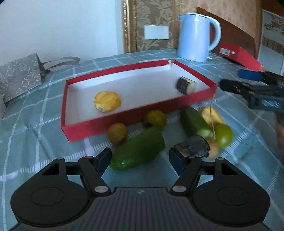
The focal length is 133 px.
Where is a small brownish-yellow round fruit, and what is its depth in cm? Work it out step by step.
Pixel: (117, 133)
Opposite edges: (107, 136), (127, 130)
Apparent span = √((127 − 107)² + (136 − 130)²) = 21 px
Real span ≈ 2.8 cm
Depth = focal length × real span ÷ apparent span = 133 × 2.8 ÷ 21 = 17.7 cm
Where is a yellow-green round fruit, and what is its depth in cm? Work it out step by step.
Pixel: (155, 119)
Opposite edges: (148, 112), (166, 124)
Apparent span = √((166 − 148)² + (124 − 112)²) = 22 px
Real span ≈ 3.1 cm
Depth = focal length × real span ÷ apparent span = 133 × 3.1 ÷ 22 = 18.7 cm
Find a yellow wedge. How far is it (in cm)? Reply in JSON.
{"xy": [212, 117], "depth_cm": 19.4}
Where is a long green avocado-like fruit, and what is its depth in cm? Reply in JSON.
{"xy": [139, 151], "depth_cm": 14.4}
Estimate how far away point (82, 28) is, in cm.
53.7
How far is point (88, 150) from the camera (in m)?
0.174
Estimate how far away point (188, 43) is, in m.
0.499
